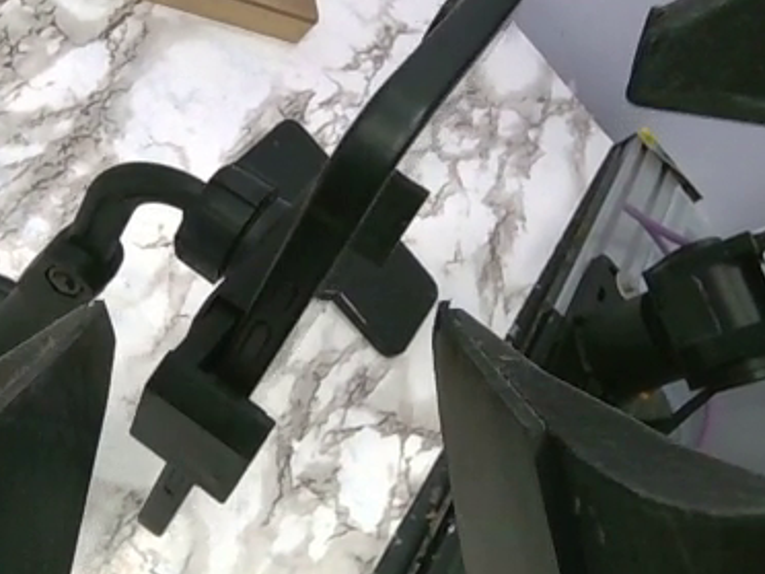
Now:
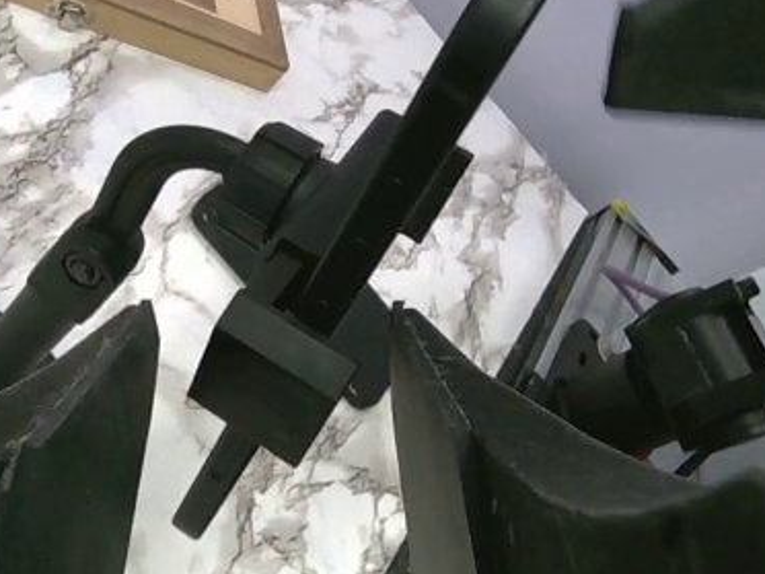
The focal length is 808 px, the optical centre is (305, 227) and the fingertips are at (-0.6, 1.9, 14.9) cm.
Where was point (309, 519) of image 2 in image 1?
[342, 461]
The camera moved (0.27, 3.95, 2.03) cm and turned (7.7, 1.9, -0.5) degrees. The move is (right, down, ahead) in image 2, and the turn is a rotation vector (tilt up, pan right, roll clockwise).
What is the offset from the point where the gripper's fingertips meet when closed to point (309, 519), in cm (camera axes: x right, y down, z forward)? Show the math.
In image 1: (342, 461)
Lens distortion: small
Corrected for the turn = (342, 461) rotated by (-7.7, -1.9, 0.5) degrees = (314, 584)
Shift in y = 584 - 519 = 65 px
Pixels from centre = 584 - 227 = 357 px
Depth = (focal length * move down - pixels from centre * move ahead) / shift = (808 * 3.95 - 357 * 2.03) / 65 = (3191.6 - 724.71) / 65 = 2466.89 / 65 = 38.0 cm
Right of the camera = (x - centre x) * depth / focal length = (309 - 305) * 38.0 / 808 = 0.2 cm
Down from the camera = (y - centre y) * depth / focal length = (519 - 227) * 38.0 / 808 = 13.7 cm
From the fingertips = (right, down, depth) - fingertips = (0.2, 13.7, 38.0) - (-0.6, 1.9, 14.9) = (0.8, 11.8, 23.1) cm
Is that point where the fingertips would close? no
